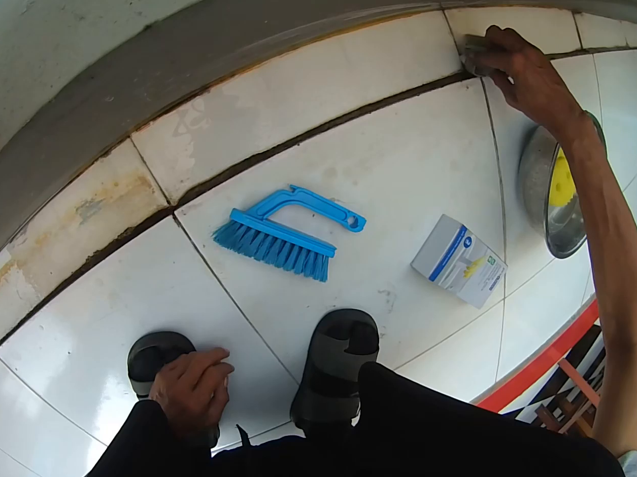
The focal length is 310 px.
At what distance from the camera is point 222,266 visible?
1.075 feet

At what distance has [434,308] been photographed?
17.93 inches

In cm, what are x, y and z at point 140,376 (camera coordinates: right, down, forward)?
(-22.5, 17.2, 32.1)

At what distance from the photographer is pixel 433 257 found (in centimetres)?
40.3

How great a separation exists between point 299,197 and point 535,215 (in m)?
0.337

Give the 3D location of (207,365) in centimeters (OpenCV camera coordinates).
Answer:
(-12.0, 13.6, 30.2)

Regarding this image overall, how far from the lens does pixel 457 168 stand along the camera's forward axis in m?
0.366

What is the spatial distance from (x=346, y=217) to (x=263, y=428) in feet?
1.273

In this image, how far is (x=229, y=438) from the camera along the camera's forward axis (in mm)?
429

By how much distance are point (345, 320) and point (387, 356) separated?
132 millimetres

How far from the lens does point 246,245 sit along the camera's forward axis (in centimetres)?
30.1

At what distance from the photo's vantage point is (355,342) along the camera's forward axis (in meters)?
0.390

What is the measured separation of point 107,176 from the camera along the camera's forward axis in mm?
271

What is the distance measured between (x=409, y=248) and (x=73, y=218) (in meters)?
0.411

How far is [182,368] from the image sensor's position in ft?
0.981

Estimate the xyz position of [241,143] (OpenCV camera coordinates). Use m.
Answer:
(-0.078, -0.099, 0.306)

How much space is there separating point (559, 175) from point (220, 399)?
0.562 meters

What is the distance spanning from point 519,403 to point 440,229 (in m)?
0.864
